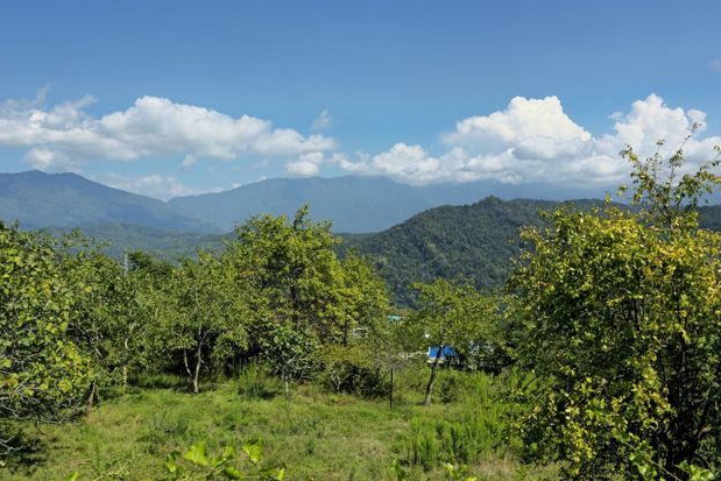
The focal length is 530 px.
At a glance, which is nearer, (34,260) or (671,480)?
(671,480)

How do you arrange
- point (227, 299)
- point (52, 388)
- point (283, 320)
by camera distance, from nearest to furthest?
point (52, 388)
point (227, 299)
point (283, 320)

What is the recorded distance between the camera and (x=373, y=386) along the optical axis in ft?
91.8

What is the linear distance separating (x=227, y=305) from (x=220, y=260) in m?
9.35

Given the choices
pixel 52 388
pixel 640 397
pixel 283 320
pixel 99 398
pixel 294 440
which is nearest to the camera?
pixel 640 397

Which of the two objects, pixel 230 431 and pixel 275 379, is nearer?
pixel 230 431

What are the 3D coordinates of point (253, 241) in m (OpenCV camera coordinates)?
(-7.08, 0.16, 33.95)

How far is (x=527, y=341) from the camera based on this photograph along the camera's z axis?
1030 cm

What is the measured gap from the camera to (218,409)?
20236mm

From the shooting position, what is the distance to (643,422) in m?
7.83

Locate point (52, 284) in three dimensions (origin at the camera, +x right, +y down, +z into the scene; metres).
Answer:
(-8.18, 1.18, 13.10)

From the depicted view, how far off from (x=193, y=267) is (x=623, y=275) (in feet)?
88.8

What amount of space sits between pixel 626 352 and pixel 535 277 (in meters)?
2.22

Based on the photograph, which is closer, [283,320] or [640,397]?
[640,397]

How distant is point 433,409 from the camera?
81.1ft

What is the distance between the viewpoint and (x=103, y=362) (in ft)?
62.9

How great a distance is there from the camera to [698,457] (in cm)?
890

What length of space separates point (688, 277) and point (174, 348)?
23.4 m

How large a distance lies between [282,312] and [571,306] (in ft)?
77.9

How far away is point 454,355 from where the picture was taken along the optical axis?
41.0m

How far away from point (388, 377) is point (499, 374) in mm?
8715

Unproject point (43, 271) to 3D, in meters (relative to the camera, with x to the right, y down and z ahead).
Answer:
(-8.25, 0.83, 12.82)

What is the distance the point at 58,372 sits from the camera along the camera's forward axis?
11758mm
